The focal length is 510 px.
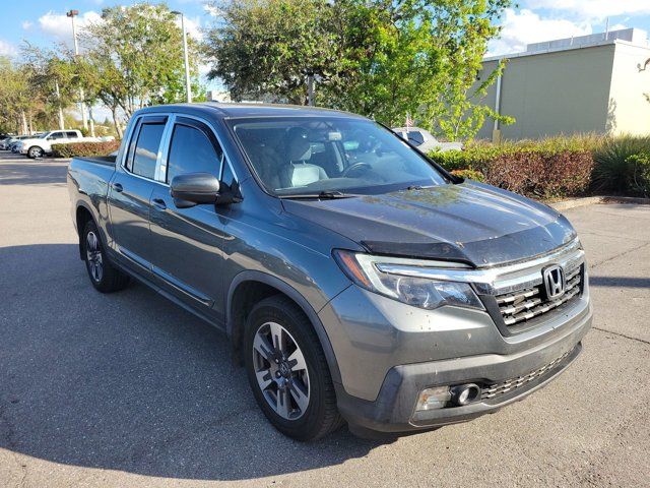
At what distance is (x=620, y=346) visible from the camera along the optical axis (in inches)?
158

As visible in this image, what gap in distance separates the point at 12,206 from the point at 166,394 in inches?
408

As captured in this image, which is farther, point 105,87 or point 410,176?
point 105,87

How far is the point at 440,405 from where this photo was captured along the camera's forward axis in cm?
233

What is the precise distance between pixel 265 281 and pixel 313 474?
101cm

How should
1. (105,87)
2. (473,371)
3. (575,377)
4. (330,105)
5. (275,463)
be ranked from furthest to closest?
(105,87), (330,105), (575,377), (275,463), (473,371)

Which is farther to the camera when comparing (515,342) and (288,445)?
(288,445)

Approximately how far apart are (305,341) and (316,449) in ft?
2.30

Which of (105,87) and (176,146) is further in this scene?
(105,87)

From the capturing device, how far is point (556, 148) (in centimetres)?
1152

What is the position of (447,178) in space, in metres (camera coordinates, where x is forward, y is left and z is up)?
(3.84, -0.92, 0.49)

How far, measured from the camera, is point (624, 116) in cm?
2355

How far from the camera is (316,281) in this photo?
7.85ft

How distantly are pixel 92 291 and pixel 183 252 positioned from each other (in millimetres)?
2540

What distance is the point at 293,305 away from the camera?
262 cm

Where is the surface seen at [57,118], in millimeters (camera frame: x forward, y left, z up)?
(70438, 36804, 17250)

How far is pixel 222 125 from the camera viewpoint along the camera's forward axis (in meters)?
3.36

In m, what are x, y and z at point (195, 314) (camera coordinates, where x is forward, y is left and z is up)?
(3.57, 0.90, -0.49)

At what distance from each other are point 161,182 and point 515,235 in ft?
8.46

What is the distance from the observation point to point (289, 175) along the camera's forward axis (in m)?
3.19

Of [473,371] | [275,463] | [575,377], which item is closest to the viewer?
[473,371]

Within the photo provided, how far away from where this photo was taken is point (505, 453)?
273 cm

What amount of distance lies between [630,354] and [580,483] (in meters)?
1.77
